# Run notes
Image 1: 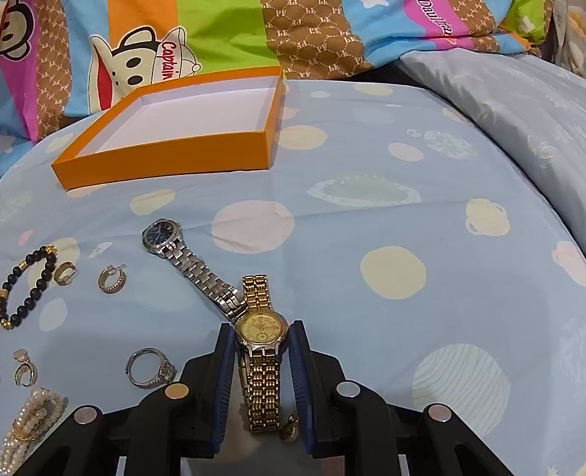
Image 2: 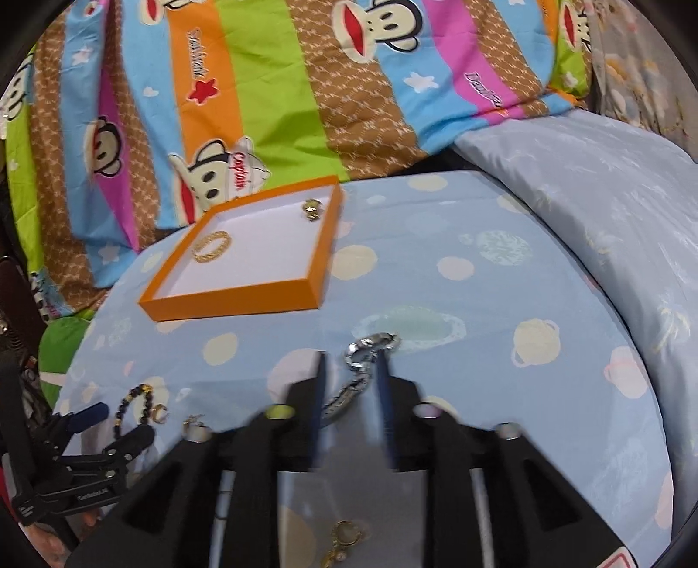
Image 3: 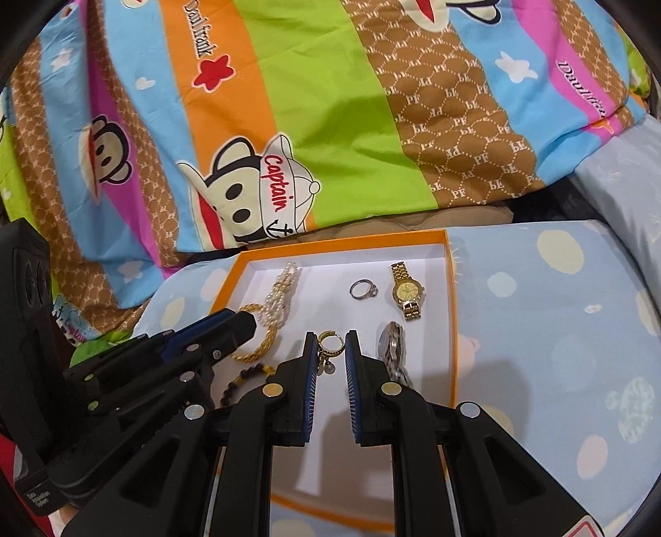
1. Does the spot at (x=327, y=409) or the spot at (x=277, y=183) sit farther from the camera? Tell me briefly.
The spot at (x=277, y=183), by depth.
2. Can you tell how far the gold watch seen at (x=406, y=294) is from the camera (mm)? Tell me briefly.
It's 185 mm away.
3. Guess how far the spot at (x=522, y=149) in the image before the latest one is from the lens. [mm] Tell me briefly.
Approximately 271 mm.
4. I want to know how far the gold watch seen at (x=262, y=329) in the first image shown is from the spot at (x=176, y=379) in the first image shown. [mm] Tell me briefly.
45 mm or so.
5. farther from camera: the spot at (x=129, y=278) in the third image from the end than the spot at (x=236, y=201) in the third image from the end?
No
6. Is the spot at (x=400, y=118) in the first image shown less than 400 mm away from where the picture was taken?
Yes
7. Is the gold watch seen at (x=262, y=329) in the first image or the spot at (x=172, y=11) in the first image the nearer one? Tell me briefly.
The nearer one is the gold watch seen at (x=262, y=329) in the first image.
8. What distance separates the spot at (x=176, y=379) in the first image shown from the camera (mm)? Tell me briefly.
Approximately 115 mm.
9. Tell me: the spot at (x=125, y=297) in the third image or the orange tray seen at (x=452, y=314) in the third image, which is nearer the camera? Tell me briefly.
Looks like the orange tray seen at (x=452, y=314) in the third image.
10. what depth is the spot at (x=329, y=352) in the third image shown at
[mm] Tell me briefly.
It's roughly 126 mm from the lens.
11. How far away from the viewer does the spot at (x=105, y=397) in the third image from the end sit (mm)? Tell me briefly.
The spot at (x=105, y=397) in the third image from the end sits about 106 mm away.
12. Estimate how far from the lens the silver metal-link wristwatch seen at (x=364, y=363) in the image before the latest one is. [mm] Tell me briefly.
164 mm or so.
